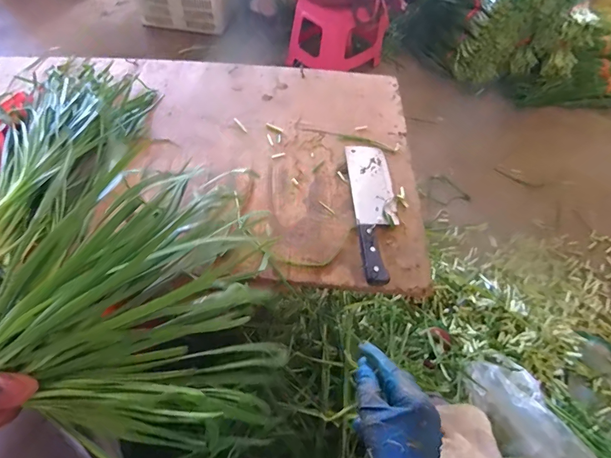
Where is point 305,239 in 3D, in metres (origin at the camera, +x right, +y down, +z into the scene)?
(-0.002, 0.016, 0.540)

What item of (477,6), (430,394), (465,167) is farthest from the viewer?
(477,6)

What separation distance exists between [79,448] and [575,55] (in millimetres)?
1902

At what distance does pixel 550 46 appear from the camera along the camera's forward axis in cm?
148.5

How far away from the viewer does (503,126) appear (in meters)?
1.411

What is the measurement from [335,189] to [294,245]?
13.1cm

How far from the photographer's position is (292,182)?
599 millimetres

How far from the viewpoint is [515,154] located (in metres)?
1.329

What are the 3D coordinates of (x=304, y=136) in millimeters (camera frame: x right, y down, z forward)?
(-4, -171, 667)

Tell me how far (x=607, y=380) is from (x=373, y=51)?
1.295m

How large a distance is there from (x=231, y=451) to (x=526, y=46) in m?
1.724

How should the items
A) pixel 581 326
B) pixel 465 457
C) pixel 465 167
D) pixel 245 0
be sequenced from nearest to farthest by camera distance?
pixel 465 457, pixel 581 326, pixel 465 167, pixel 245 0

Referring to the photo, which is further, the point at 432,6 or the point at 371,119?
the point at 432,6

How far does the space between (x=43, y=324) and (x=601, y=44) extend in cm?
211.5

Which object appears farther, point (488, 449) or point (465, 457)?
point (488, 449)

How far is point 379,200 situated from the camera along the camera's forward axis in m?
0.593

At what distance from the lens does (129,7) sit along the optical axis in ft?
5.573

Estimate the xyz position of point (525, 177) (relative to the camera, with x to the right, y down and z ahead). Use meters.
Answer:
(0.726, -0.171, 1.262)

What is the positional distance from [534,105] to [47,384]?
1739mm

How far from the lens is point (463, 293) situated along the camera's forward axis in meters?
0.974

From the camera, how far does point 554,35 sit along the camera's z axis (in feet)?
4.794

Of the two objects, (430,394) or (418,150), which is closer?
(430,394)

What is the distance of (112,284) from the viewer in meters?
0.314
